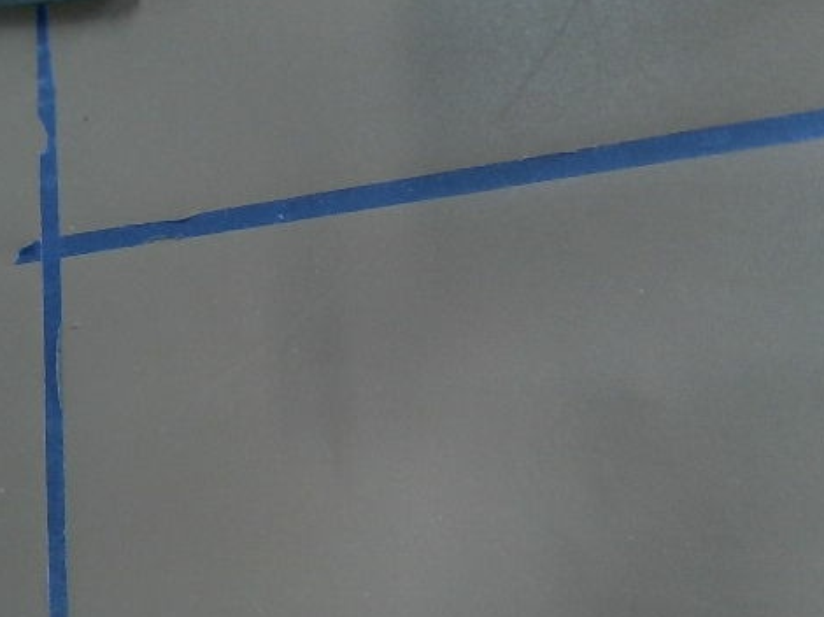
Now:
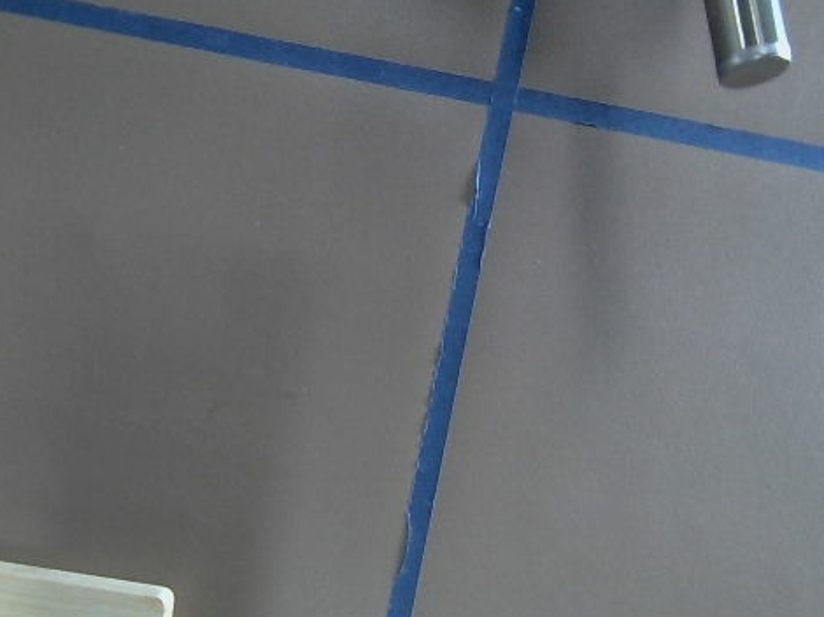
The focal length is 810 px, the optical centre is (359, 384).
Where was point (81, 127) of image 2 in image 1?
[586, 283]
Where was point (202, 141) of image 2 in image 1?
[732, 254]
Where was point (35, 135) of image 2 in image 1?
[539, 307]
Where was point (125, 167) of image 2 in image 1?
[650, 310]
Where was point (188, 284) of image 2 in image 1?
[768, 420]
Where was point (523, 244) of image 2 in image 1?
out of view
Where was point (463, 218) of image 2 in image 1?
out of view
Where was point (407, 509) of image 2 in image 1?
out of view
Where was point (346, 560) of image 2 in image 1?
out of view
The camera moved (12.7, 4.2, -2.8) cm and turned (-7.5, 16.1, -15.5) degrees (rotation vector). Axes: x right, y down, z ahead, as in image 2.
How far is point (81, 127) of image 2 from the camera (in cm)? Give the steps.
Same point in image 1: (586, 283)
Lens distortion: small
With the camera's turn undone = (586, 283) rotated by (7.5, -16.1, 15.5) degrees = (390, 214)
Disparity in x = 390 - 81 = 309 px
Pixels from centre = 390 - 359 = 31 px
Depth = (focal length * move right - pixels from centre * move ahead) / disparity = (810 * 12.7 - 31 * (-2.8)) / 309 = (10287 - (-86.8)) / 309 = 10373.8 / 309 = 33.6 cm
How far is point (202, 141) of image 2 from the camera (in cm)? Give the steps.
Same point in image 1: (732, 254)
Lens distortion: small
With the camera's turn undone = (732, 254) rotated by (7.5, -16.1, 15.5) degrees = (522, 229)
Disparity in x = 522 - 202 = 320 px
Pixels from centre = 522 - 359 = 163 px
Depth = (focal length * move right - pixels from centre * move ahead) / disparity = (810 * 12.7 - 163 * (-2.8)) / 320 = (10287 - (-456.4)) / 320 = 10743.4 / 320 = 33.6 cm
